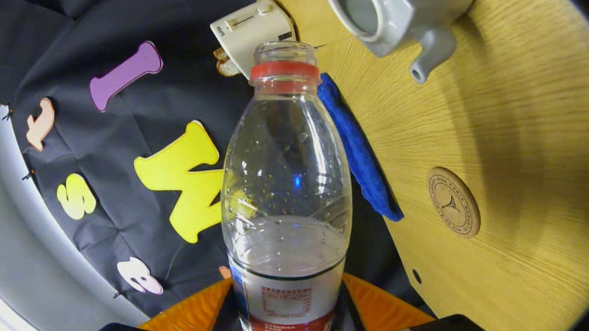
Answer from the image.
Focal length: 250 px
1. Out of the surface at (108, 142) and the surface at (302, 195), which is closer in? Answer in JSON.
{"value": "surface at (302, 195)"}
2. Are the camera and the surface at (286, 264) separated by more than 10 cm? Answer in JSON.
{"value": false}
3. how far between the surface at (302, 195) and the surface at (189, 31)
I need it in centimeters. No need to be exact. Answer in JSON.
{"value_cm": 70}
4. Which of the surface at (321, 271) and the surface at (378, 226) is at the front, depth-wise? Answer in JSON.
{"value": "surface at (321, 271)"}
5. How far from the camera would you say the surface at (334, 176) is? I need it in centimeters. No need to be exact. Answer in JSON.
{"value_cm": 9}
